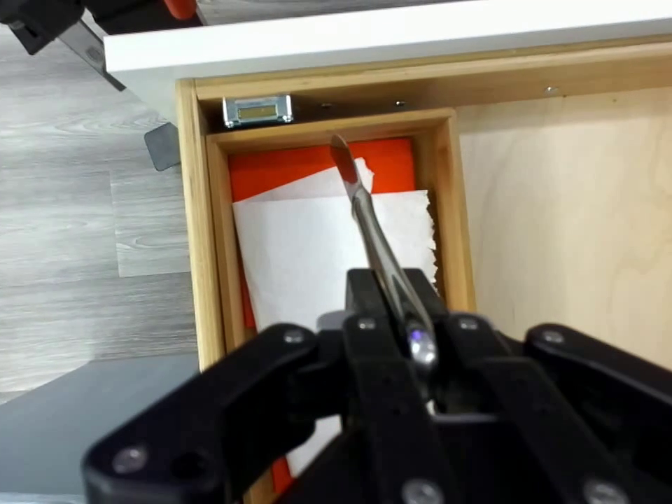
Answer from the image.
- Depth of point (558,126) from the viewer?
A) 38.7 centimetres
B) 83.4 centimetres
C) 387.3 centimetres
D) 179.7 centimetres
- A)
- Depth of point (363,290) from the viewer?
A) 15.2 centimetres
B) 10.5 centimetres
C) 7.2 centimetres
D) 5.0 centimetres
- A)
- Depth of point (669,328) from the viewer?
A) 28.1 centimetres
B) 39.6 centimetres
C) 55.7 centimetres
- B)
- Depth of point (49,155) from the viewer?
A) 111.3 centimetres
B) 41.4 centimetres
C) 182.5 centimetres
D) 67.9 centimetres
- A)
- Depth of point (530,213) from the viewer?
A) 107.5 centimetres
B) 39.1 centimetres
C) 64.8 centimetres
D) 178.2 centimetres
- B)
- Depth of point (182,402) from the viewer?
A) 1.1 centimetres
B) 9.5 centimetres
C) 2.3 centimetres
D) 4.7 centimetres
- B)
